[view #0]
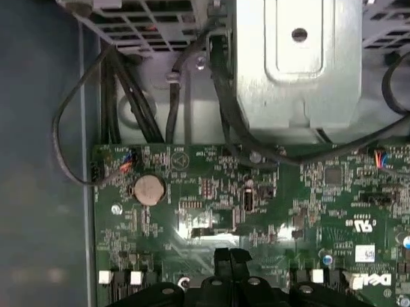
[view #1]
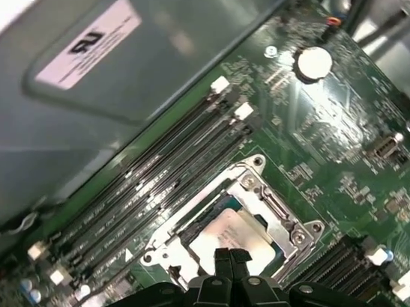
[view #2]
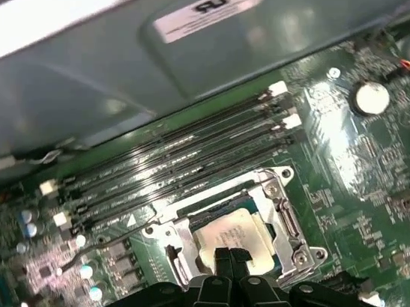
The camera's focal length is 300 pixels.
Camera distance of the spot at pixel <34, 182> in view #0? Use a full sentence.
The camera's distance to the spot at pixel <34, 182> in view #0 comes out to 14.7 centimetres.
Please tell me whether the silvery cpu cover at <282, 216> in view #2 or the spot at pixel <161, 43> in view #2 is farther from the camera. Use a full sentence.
Of the pair the silvery cpu cover at <282, 216> in view #2 and the spot at pixel <161, 43> in view #2, the one farther out is the silvery cpu cover at <282, 216> in view #2.
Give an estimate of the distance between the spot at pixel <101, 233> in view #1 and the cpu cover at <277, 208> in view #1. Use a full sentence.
The estimated distance from the cpu cover at <277, 208> in view #1 to the spot at pixel <101, 233> in view #1 is 11.3 centimetres.
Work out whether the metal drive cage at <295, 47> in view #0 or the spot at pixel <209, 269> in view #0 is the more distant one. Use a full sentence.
When the metal drive cage at <295, 47> in view #0 and the spot at pixel <209, 269> in view #0 are compared by camera distance, the farther is the spot at pixel <209, 269> in view #0.
